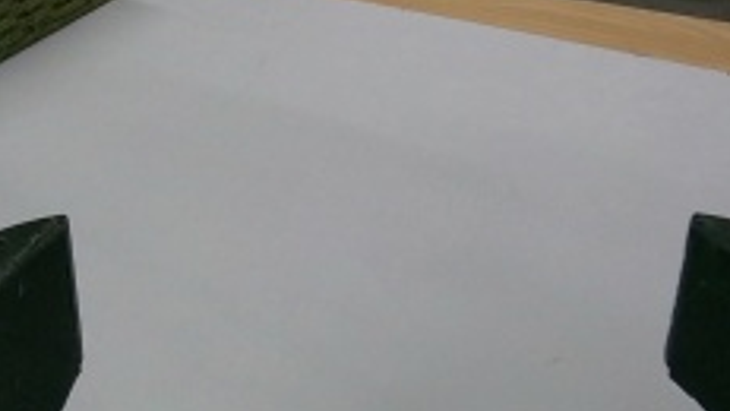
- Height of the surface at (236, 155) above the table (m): 0.000
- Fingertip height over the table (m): 0.135
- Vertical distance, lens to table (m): 0.214
